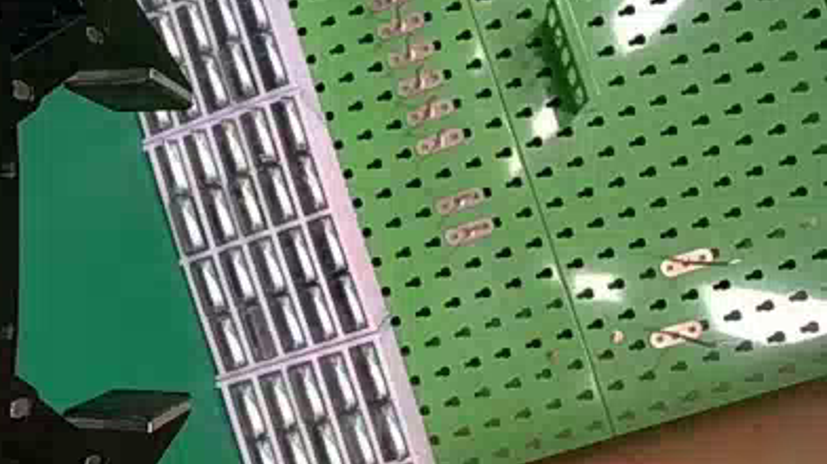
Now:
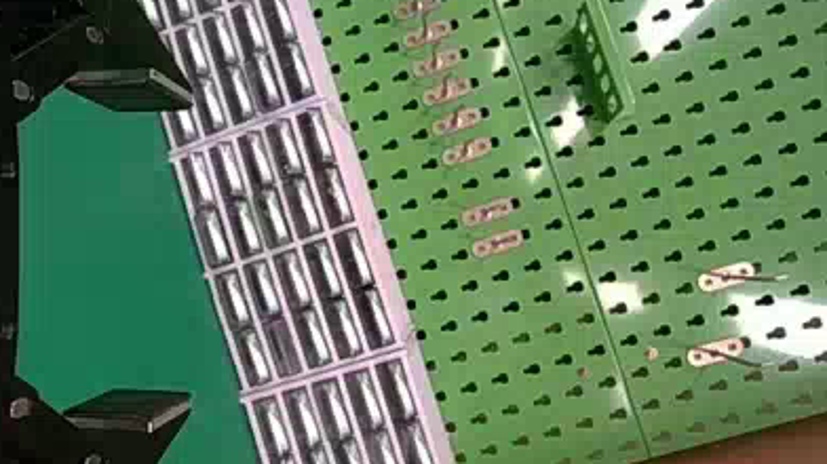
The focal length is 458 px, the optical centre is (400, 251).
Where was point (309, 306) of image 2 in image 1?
[284, 292]
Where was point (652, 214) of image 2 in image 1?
[618, 202]
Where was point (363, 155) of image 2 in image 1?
[339, 144]
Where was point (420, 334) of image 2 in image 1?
[395, 320]
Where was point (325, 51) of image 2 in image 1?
[301, 42]
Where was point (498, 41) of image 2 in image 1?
[471, 33]
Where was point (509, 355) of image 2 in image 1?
[481, 339]
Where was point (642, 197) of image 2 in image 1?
[608, 186]
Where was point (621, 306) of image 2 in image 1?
[588, 292]
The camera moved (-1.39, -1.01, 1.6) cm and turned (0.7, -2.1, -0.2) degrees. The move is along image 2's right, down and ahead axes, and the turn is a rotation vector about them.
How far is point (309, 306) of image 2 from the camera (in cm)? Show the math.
In image 1: (284, 292)
Lens distortion: small
With the camera's turn undone = (284, 292) rotated by (-0.7, 2.1, 0.2) degrees = (301, 297)
Disparity in y = 297 - 306 = -9 px, too small to triangulate
Estimated depth ≈ 57.5 cm
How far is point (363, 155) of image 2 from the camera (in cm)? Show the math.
In image 1: (339, 144)
Lens distortion: small
With the camera's turn undone = (339, 144) rotated by (-0.7, 2.1, 0.2) degrees = (357, 150)
Disparity in x = 357 - 363 = -6 px, too small to triangulate
Estimated depth ≈ 73.7 cm
